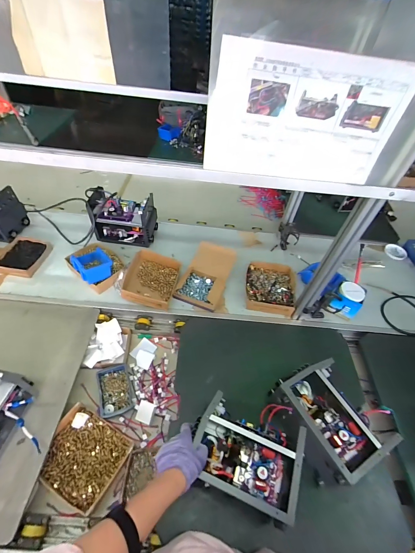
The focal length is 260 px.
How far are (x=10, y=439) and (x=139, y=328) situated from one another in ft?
1.480

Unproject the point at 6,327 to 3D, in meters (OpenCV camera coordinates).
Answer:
(-0.699, 0.177, 0.892)

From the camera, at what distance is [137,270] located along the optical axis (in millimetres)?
1039

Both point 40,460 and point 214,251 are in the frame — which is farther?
point 214,251

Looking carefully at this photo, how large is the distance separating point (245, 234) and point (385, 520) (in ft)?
3.763

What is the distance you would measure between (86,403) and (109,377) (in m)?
0.097

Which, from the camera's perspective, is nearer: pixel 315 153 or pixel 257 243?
pixel 315 153

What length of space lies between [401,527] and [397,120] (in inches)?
36.93

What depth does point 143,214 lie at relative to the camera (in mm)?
1071

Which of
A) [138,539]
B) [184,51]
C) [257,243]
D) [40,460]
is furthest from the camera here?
[257,243]

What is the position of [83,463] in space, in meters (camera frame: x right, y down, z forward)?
(-0.340, 0.512, 0.703)

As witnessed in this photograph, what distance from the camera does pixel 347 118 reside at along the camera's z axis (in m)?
0.476

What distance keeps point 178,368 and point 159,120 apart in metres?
2.114

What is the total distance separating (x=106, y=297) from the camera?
0.986 meters

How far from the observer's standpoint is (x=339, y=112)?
0.474 meters

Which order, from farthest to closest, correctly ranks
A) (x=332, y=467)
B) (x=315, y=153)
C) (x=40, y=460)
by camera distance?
(x=40, y=460)
(x=332, y=467)
(x=315, y=153)

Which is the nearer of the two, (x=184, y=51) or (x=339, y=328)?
(x=184, y=51)

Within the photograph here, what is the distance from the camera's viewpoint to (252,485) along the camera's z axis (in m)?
0.550

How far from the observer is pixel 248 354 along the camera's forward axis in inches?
36.42

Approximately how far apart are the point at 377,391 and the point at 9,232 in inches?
61.90

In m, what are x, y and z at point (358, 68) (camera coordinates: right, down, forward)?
(0.250, -0.344, 0.425)

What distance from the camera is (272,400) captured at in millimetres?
747

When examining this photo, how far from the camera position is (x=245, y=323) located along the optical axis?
0.977 meters
